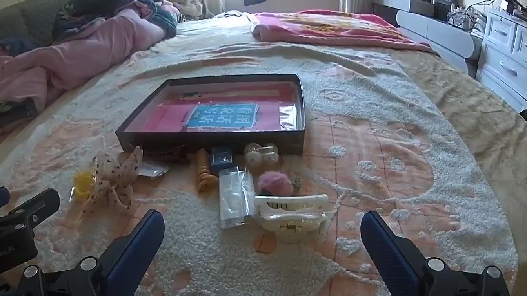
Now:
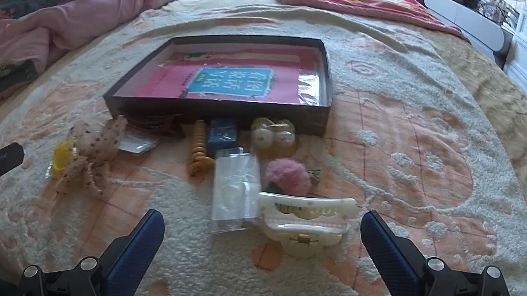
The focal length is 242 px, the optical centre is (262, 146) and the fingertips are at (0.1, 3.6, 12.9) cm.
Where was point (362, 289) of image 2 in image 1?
[342, 261]
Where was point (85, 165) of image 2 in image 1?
[109, 187]
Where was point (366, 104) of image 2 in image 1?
[336, 125]
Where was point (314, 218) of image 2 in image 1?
[297, 210]
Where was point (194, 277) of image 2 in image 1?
[210, 263]
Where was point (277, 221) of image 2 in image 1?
[269, 214]
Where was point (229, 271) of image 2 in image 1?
[237, 256]
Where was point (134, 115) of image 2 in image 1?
[145, 147]
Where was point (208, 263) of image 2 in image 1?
[220, 252]
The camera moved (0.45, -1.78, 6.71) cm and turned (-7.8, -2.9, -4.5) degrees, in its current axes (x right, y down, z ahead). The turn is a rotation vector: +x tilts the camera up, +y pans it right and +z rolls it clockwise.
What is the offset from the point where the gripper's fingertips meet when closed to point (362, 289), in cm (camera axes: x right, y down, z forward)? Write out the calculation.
In image 1: (342, 261)
Lens distortion: too large to triangulate
Depth by eye ≈ 14.2 cm
Right of the camera ≈ 7.3 cm
Down from the camera ≈ 10.4 cm
Offset = (right, down, depth) - fingertips = (7.3, 10.4, 14.2) - (0.1, 3.6, 12.9) = (7.2, 6.8, 1.3) cm
Between the fingers? no
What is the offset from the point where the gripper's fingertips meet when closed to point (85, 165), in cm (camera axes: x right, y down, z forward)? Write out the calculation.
In image 1: (109, 187)
Lens distortion: too large to triangulate
Depth by eye ≈ 20.4 cm
Right of the camera ≈ -18.7 cm
Down from the camera ≈ 2.0 cm
Offset = (right, down, depth) - fingertips = (-18.7, 2.0, 20.4) - (0.1, 3.6, 12.9) = (-18.8, -1.6, 7.5) cm
Between the fingers? no
